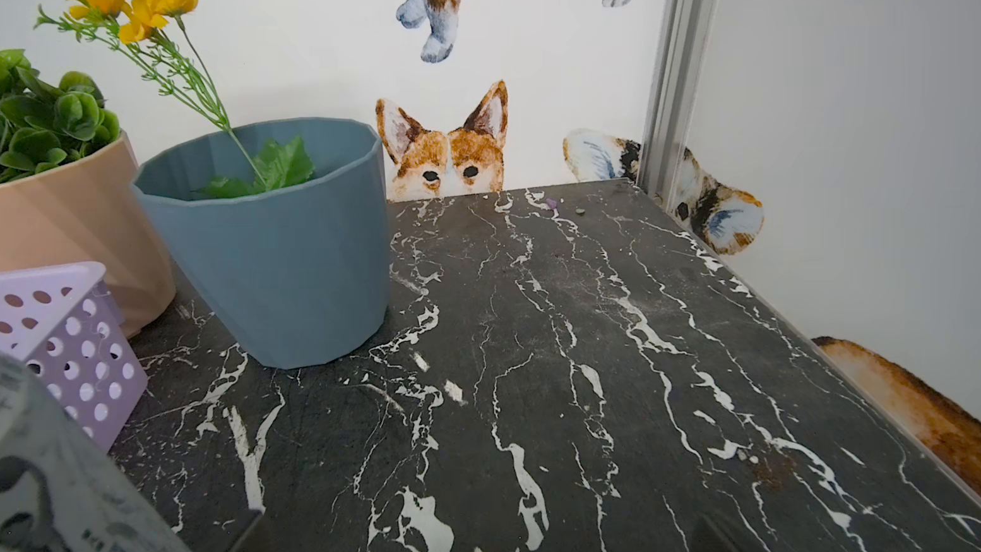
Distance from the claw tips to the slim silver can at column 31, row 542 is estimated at 9.6 cm.
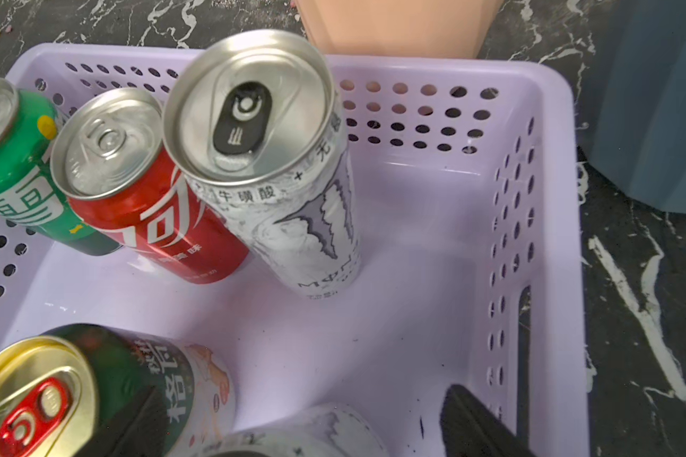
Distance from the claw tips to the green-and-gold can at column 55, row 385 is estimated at 8.7 cm.
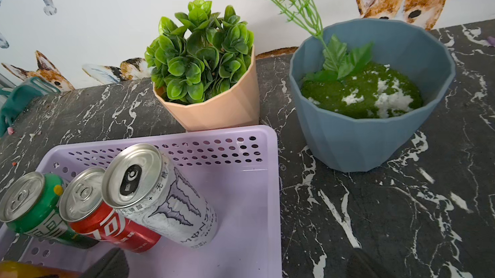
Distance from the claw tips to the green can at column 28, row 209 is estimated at 26.8 cm.
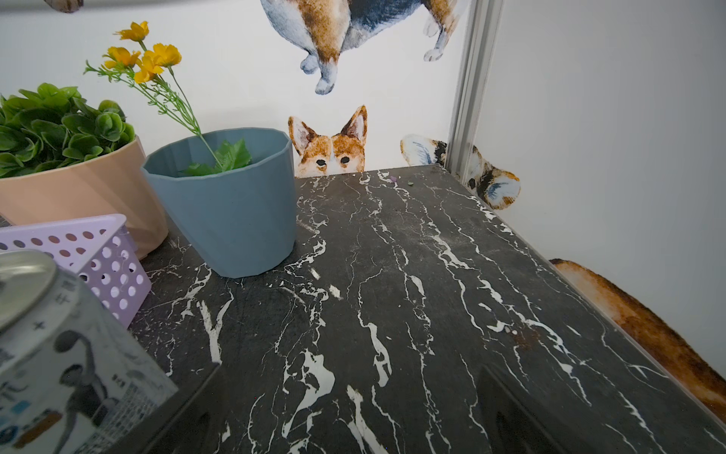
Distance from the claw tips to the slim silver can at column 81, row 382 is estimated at 9.6 cm.
